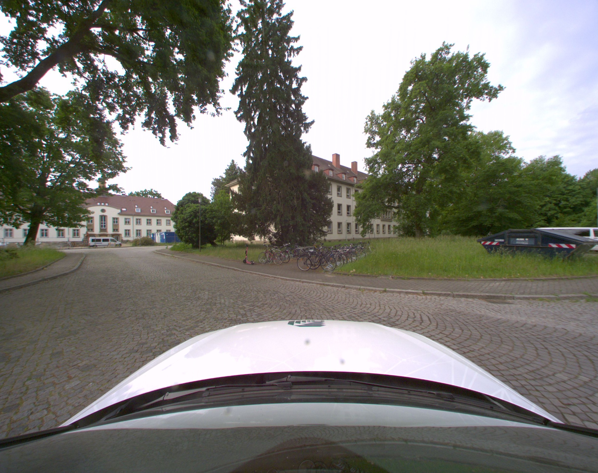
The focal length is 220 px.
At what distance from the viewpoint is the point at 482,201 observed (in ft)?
110

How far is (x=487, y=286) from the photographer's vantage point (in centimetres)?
682

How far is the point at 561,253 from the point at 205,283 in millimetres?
13378

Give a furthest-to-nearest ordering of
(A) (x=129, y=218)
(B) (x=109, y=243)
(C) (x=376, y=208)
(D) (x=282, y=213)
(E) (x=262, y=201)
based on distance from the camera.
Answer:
(A) (x=129, y=218), (B) (x=109, y=243), (C) (x=376, y=208), (D) (x=282, y=213), (E) (x=262, y=201)

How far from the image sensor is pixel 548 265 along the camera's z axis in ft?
26.9

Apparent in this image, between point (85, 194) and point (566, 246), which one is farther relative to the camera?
point (85, 194)

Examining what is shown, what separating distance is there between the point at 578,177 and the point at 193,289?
4232 inches

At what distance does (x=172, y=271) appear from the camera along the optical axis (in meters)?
10.9

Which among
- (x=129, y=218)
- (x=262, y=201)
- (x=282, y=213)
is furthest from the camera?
(x=129, y=218)

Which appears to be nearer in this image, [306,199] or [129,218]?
[306,199]

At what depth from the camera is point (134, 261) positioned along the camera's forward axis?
16.5 m

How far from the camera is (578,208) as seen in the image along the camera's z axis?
6677cm

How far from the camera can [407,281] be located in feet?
24.8

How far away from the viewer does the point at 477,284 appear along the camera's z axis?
7.06m

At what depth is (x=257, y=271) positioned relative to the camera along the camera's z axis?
1081cm

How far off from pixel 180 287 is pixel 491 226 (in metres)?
43.4

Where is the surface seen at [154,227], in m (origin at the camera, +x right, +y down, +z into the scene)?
(-52.16, -2.62, 78.60)

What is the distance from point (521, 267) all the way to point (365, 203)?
2572 centimetres

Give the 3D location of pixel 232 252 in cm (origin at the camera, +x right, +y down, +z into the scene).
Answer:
(-557, 132, 1764)

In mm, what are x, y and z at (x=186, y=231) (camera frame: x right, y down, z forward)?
(-12370, -382, 23744)

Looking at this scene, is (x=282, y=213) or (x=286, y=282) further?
(x=282, y=213)

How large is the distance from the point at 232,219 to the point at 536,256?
2209 centimetres

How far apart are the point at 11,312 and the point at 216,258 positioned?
1238cm
